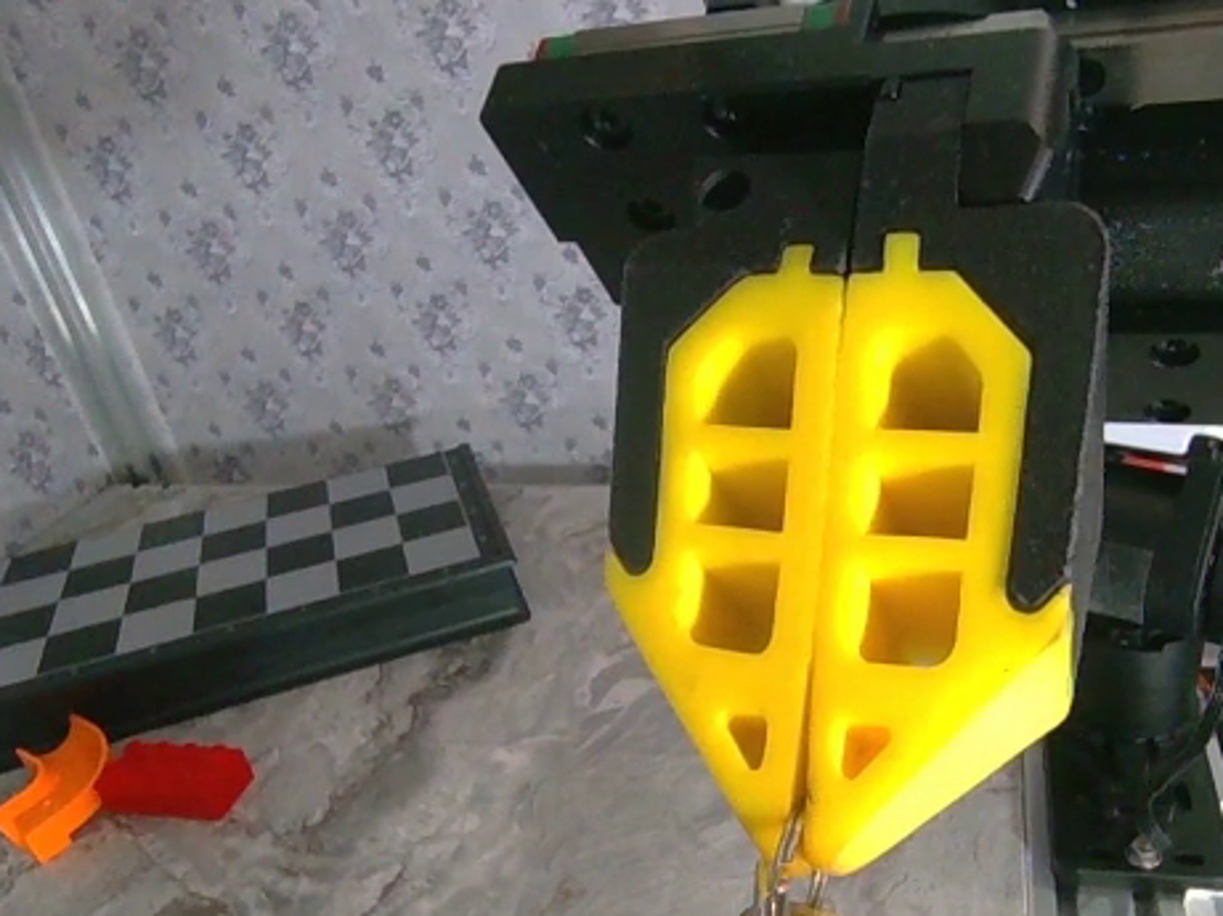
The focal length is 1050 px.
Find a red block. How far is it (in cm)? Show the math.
Location: (157, 779)
Edge pixels: (102, 777), (248, 784)
Apparent size = √((248 − 102)² + (784 − 777)²) = 146 px
Real size ≈ 7.2 cm
Depth = focal length × real size / apparent size = 1050 × 7.2 / 146 = 51.8 cm
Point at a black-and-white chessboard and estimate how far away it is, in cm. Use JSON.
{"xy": [171, 619], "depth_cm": 57.8}
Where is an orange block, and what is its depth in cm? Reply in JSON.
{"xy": [41, 819], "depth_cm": 48.8}
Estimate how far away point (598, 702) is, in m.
0.546
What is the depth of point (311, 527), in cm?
65.5
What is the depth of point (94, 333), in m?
0.837
